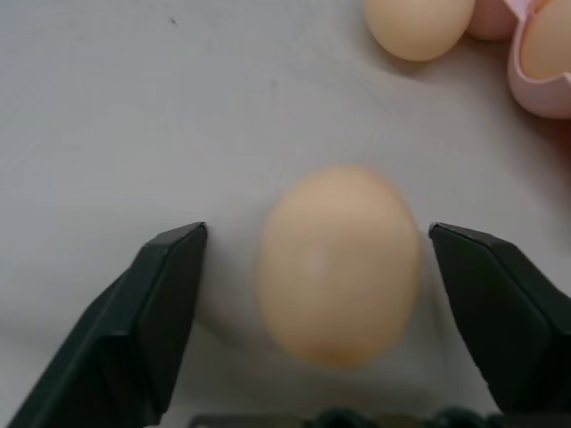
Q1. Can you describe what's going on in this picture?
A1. A dark two-fingered gripper is open over a pale grey surface, with a beige, egg-like object between its fingers. In the top right corner there are more egg-like objects and part of a pink holder, cut off by the edge of the picture.

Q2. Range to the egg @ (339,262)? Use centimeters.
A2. The egg @ (339,262) has a depth from the camera of 7.6 centimetres.

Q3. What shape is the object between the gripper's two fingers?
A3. Rounded oval, like an egg.

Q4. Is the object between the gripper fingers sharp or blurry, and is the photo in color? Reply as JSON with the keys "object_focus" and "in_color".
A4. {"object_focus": "blurry", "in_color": true}

